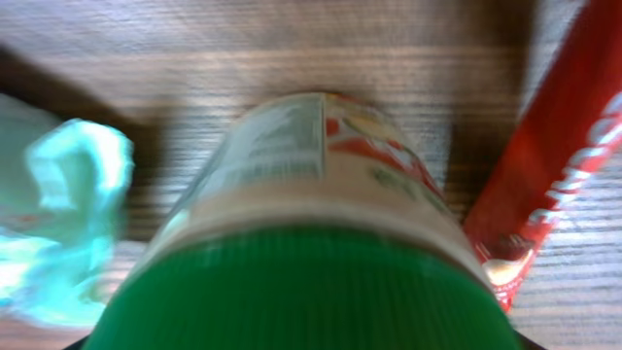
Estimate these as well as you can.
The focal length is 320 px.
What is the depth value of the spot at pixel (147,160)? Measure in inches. 4 in
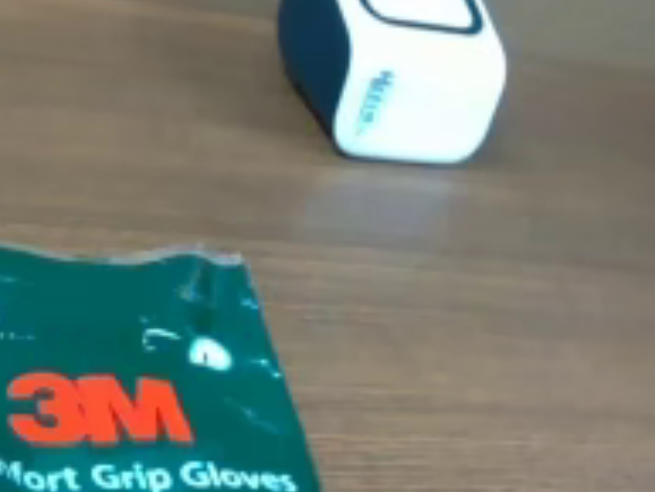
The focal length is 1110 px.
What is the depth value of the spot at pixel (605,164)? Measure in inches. 26 in
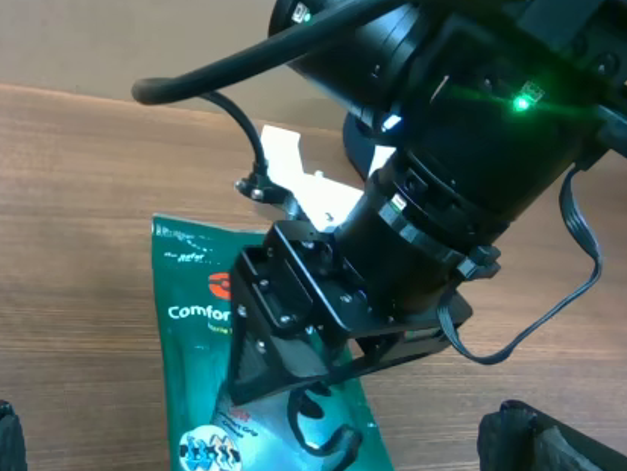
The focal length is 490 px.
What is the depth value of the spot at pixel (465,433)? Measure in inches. 13 in
